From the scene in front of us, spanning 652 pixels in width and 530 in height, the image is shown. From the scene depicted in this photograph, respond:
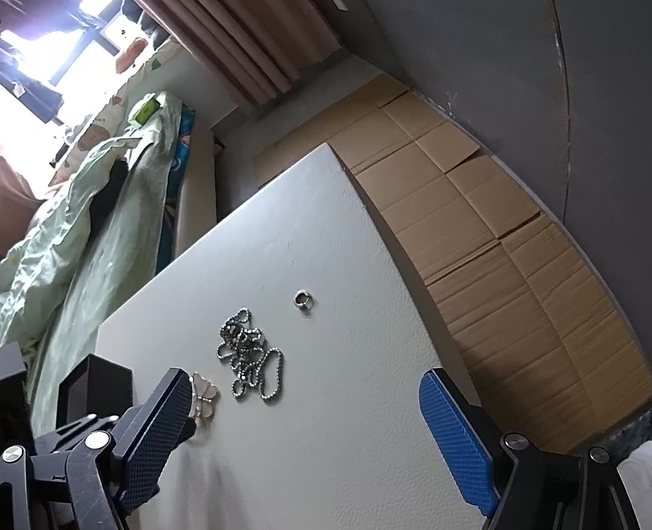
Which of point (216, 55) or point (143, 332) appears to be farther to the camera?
point (216, 55)

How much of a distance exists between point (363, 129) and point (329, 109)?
273 millimetres

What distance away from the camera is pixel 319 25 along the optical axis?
124.7cm

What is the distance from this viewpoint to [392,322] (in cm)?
18.8

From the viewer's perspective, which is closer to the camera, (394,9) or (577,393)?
(577,393)

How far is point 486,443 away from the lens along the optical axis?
0.230 ft

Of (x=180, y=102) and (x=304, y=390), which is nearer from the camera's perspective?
(x=304, y=390)

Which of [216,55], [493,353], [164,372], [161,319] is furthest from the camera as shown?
[216,55]

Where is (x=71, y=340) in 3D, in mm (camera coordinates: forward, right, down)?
(482, -486, 138)

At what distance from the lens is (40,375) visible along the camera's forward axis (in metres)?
0.528

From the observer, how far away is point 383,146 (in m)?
0.951

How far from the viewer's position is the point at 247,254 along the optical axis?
296 millimetres

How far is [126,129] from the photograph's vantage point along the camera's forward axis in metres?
1.363

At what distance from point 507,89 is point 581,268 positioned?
35.6 centimetres

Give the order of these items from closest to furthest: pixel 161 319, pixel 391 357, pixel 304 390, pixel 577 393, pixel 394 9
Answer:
pixel 391 357
pixel 304 390
pixel 161 319
pixel 577 393
pixel 394 9

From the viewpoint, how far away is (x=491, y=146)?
0.706 m

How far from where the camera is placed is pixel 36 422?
1.420 ft

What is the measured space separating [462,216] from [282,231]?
0.540 m

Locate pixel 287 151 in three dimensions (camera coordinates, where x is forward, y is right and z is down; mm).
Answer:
(1229, -144, -445)

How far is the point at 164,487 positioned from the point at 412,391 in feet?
0.736

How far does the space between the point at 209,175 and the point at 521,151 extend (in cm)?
105.4

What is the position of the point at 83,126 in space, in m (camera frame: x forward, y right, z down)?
(1.515, -1.477, -0.900)

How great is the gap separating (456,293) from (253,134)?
4.082ft
